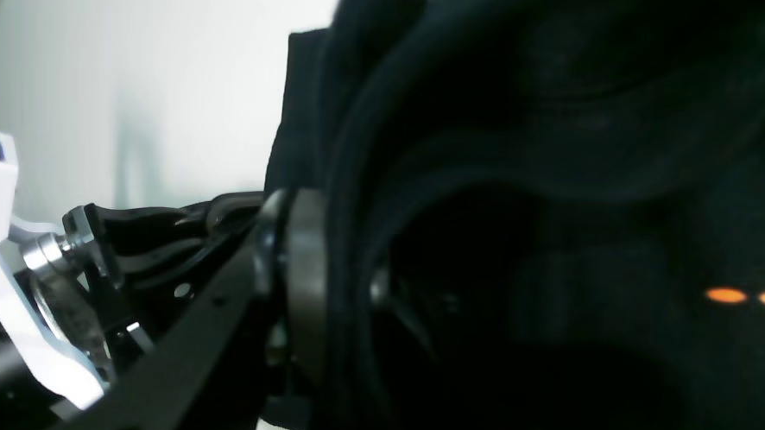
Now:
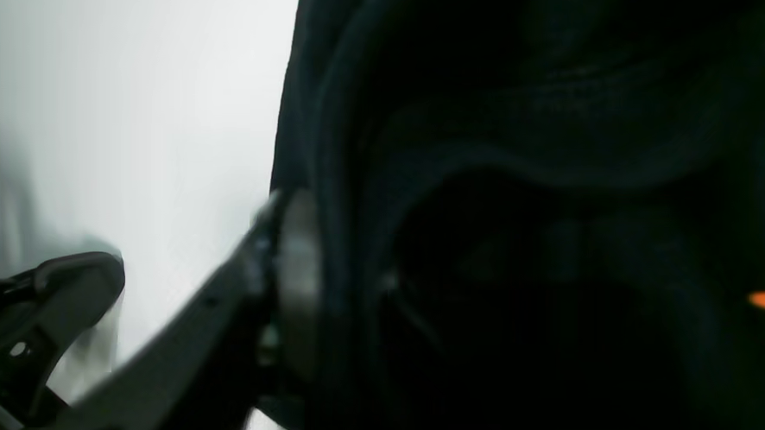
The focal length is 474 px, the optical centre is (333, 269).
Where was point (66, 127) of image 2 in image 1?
[91, 184]
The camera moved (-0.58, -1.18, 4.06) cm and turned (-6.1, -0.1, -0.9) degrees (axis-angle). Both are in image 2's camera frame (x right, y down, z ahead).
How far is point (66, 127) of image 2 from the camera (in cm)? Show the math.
In image 1: (91, 184)
Lens distortion: small
Corrected for the turn = (91, 184) rotated by (6.1, 0.1, 0.9) degrees = (88, 127)
Disparity in x = 88 - 66 = 22 px
Pixels from centre = 88 - 333 = -245 px
Depth = (focal length * move right - pixels from centre * move ahead) / disparity = (474 * (-0.58) - (-245) * 4.06) / 22 = (-274.92 - (-994.7)) / 22 = 719.78 / 22 = 32.7 cm
